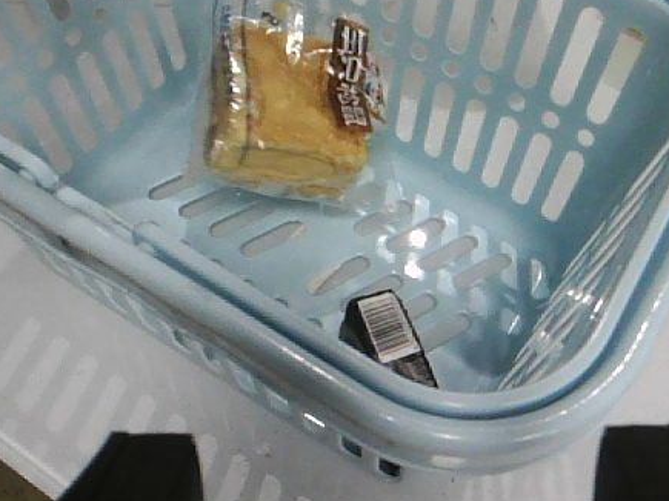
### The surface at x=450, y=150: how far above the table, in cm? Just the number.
4.1

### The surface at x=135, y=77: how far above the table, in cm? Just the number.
4.5

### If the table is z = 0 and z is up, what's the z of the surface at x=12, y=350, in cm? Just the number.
0.0

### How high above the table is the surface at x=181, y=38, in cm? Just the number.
4.7

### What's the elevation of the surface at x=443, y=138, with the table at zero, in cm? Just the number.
4.6

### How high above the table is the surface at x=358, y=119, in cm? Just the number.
6.4

